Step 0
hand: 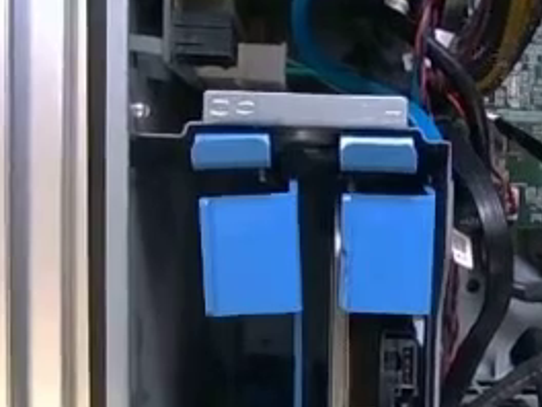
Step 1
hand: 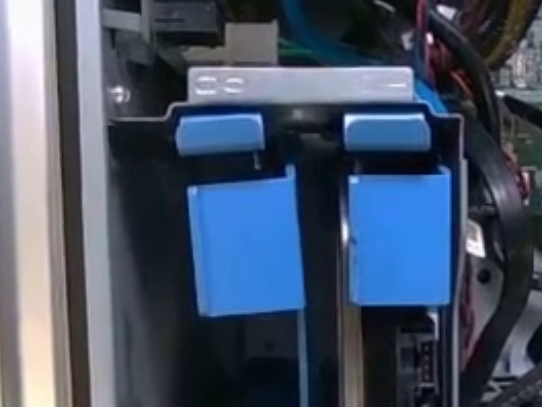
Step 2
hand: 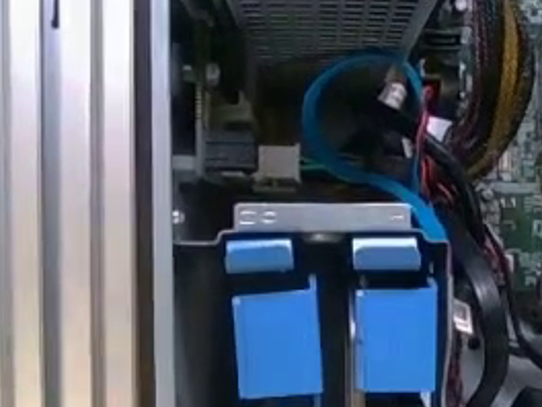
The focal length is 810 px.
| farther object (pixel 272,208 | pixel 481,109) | Pixel 481,109 |
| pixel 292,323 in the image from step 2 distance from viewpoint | 0.201 m |
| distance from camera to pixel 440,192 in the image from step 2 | 0.265 m |
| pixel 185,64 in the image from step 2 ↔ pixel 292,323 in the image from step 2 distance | 0.073 m |
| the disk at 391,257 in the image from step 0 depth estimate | 0.176 m |
